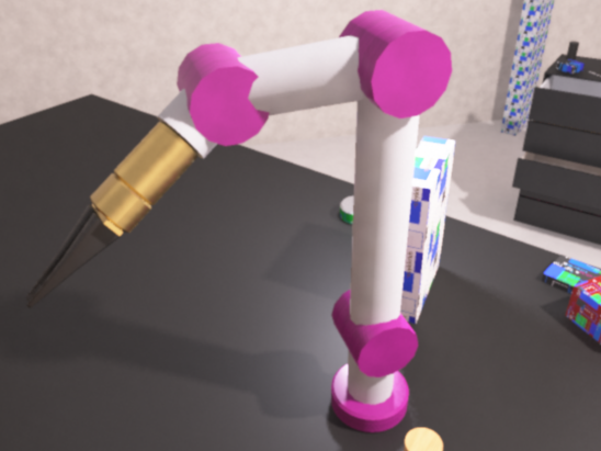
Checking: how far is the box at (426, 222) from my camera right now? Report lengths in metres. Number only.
0.911
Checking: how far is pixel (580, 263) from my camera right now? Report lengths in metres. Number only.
1.135
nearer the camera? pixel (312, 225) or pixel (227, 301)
pixel (227, 301)
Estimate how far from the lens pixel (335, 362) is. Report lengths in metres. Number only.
0.956
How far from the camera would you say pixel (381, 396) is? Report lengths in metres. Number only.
0.835
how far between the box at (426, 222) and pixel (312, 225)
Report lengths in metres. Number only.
0.436
